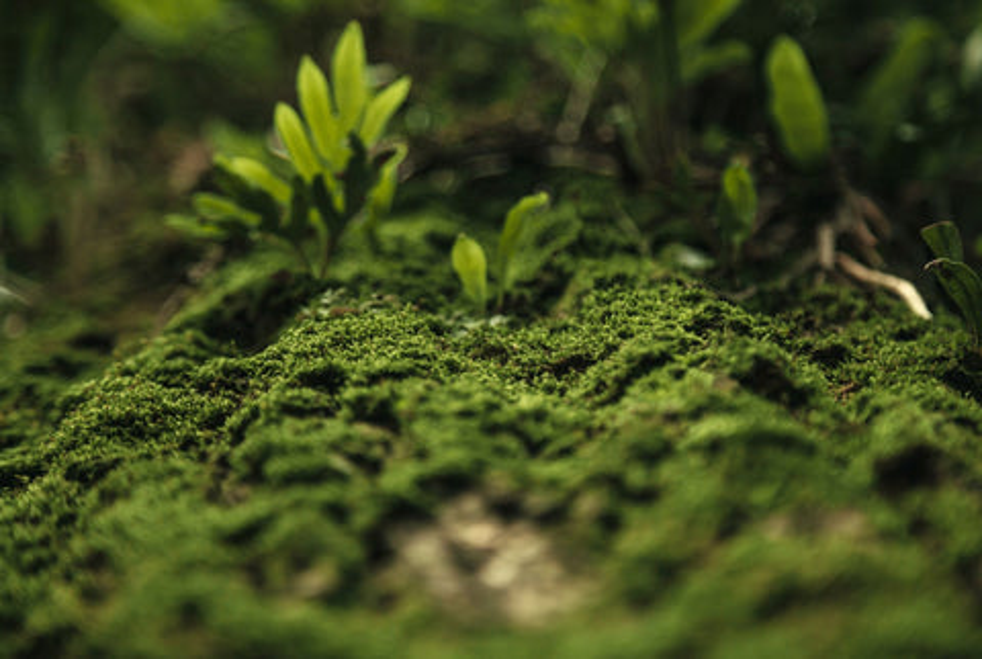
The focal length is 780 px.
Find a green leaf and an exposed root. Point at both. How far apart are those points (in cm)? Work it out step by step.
Green leaf: pixel (897, 82), depth ≈ 22.3 cm
Exposed root: pixel (884, 283), depth ≈ 18.8 cm
Offset across the image ≈ 6.3 cm
Depth offset = 22.3 − 18.8 = 3.5 cm
Total distance = √(offset across the image² + depth offset²) = √(6.3² + 3.5²) = 7.2 cm
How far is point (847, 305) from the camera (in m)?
0.19
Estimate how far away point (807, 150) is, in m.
0.21
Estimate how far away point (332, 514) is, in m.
0.13
